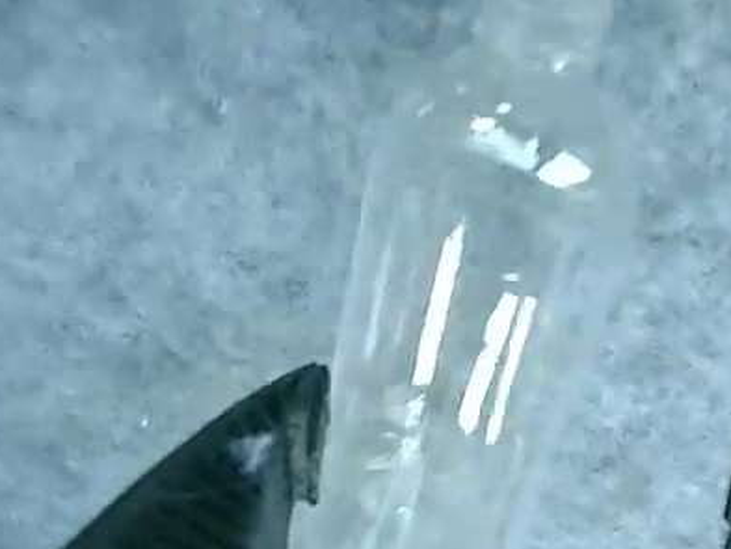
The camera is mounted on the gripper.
Is pixel <300, 482> further away from the camera than pixel <625, 255>? True or false?
False.

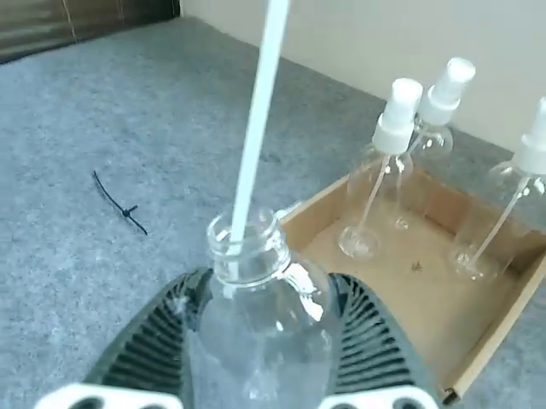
Is the bottle at <257, 314> further away from the camera than pixel <403, 180>? True or false?
False.

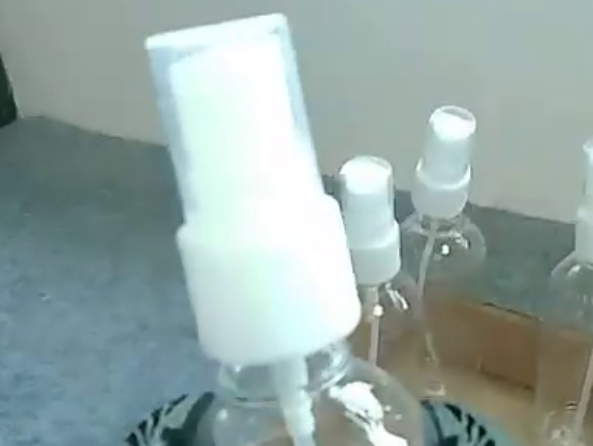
Is pixel <107, 100> further away from the camera than pixel <367, 212>? True or false?
True.

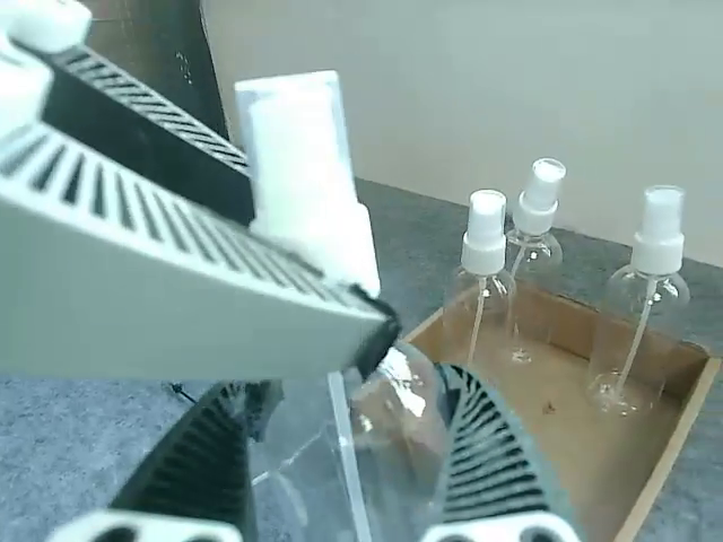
Is the pale wall at <508, 79> further away from the camera than pixel <224, 180>? True or false?
True.

